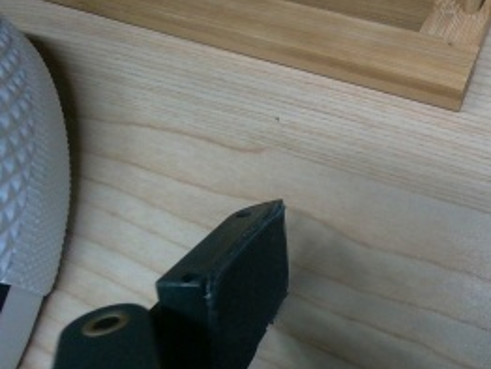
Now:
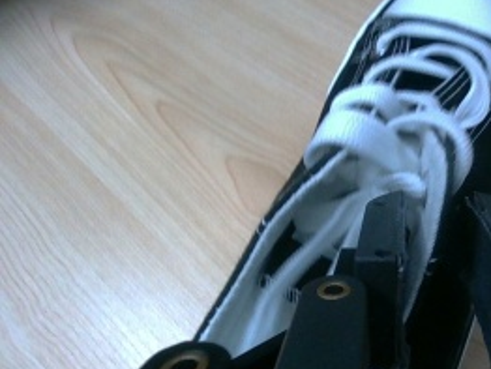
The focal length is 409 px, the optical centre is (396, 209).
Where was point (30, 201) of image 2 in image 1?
out of view
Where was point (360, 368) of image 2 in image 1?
on the gripper
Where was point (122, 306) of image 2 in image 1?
out of view
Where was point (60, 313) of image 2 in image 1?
out of view
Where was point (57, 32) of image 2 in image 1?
out of view
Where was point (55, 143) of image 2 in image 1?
out of view
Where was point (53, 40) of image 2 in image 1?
out of view
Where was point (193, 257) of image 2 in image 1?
out of view
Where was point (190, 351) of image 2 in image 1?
on the gripper
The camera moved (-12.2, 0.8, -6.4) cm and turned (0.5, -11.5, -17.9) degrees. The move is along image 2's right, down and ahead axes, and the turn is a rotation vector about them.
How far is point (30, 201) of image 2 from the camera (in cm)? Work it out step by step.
Match in image 1: out of view, so can't triangulate
Estimated depth ≈ 18.7 cm
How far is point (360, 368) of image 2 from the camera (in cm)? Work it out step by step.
Match in image 1: it moves with the camera, so can't triangulate
Estimated depth ≈ 5.4 cm
